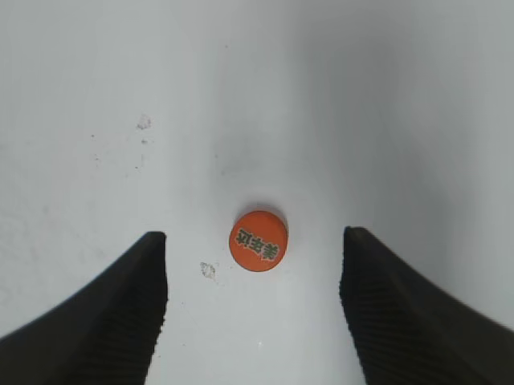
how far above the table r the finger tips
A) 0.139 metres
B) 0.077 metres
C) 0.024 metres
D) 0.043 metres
B
